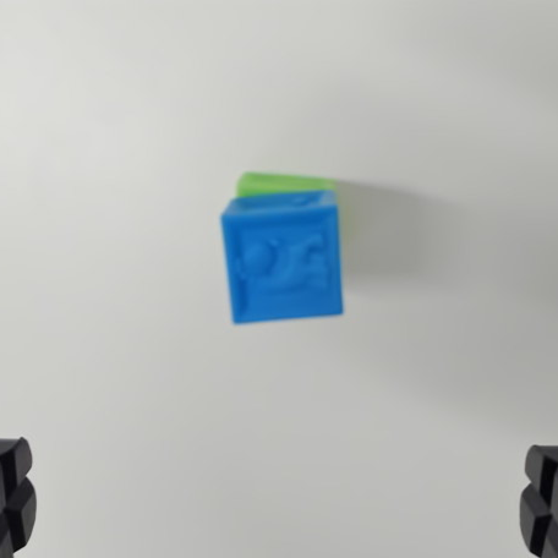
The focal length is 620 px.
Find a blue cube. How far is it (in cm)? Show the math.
Position in the image: (279, 235)
Edge pixels: (226, 261), (338, 251)
Size in pixels = sqrt((338 - 226)**2 + (261 - 251)**2) = 112 px
Physical size ~ 5.2 cm
Distance from the camera = focal length * physical size / size in pixels = 620 * 5.2 / 112 = 28.8 cm
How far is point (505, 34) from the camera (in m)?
0.349
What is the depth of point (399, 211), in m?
0.379
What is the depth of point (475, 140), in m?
0.367
